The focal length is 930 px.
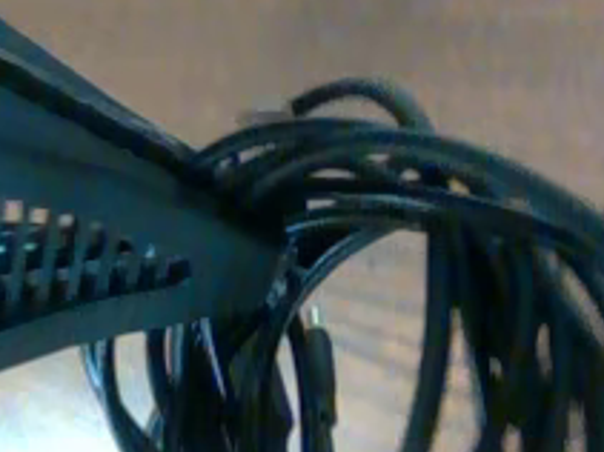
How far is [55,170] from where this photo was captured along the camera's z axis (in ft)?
0.434

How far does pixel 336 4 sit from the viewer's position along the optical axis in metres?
0.404

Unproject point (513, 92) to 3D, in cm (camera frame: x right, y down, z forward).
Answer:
(7.3, -4.8, 36.0)

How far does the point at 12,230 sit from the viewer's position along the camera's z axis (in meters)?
0.147

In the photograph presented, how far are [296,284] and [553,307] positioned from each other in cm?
4.1

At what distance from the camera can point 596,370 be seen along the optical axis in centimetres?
16.4

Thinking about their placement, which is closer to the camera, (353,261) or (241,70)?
(353,261)

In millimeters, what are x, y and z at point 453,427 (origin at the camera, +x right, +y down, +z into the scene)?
(51, 71, 358)

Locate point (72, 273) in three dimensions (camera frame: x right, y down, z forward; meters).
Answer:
(-0.038, 0.008, 0.152)

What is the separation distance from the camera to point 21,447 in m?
0.476

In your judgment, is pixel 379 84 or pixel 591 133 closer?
pixel 591 133

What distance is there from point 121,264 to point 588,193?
0.226 meters

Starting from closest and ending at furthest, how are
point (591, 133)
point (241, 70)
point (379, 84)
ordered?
point (591, 133) → point (379, 84) → point (241, 70)

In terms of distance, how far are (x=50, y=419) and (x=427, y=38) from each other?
26.1 cm

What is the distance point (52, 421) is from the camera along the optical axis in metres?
0.467

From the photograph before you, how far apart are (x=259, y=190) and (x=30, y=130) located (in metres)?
0.043

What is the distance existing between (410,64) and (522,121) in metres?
0.050

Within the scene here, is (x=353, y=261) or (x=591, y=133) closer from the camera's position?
(x=591, y=133)

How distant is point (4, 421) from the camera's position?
19.12 inches

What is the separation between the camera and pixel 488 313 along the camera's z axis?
0.171m

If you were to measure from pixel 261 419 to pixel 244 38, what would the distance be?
285 millimetres

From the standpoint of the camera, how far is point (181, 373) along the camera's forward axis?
0.170 metres

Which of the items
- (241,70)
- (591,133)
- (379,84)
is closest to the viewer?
(591,133)
